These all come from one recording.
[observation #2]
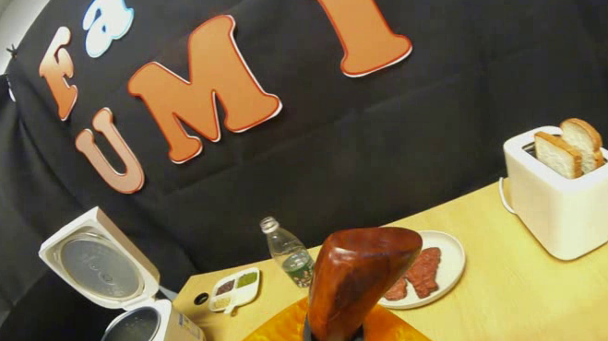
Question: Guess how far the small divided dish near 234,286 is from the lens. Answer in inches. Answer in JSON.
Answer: {"result_in": 27.9}

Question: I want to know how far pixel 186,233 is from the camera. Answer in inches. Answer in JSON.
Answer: {"result_in": 34.5}

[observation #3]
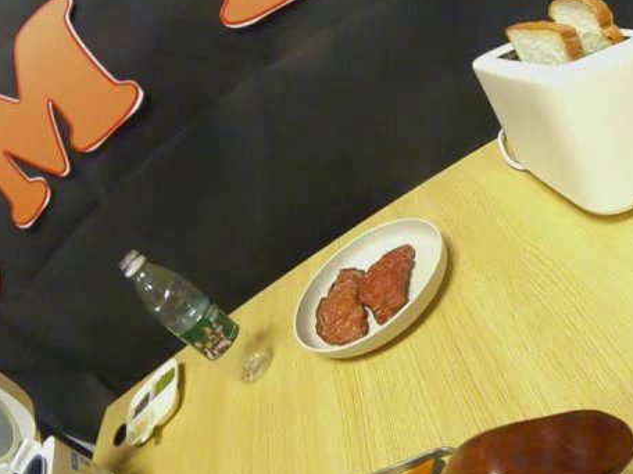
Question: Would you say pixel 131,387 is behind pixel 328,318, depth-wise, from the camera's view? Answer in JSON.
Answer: {"result": true}

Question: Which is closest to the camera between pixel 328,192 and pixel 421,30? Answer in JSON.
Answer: {"result": "pixel 421,30"}

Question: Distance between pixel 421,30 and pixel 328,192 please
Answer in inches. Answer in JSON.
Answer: {"result_in": 11.9}

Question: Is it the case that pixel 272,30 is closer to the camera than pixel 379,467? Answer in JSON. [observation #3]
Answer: {"result": false}

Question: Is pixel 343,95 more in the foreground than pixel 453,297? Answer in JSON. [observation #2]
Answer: {"result": false}

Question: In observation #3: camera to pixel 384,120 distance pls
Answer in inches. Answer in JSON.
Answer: {"result_in": 24.6}

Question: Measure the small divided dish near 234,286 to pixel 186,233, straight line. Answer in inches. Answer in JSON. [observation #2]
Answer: {"result_in": 10.9}

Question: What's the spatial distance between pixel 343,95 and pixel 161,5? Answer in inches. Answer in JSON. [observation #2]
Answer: {"result_in": 21.2}

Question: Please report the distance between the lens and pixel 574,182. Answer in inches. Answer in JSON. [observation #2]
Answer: {"result_in": 9.3}

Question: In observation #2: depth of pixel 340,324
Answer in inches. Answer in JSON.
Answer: {"result_in": 3.5}

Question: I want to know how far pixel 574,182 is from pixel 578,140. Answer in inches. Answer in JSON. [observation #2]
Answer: {"result_in": 2.7}

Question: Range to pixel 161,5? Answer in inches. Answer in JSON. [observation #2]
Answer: {"result_in": 23.0}

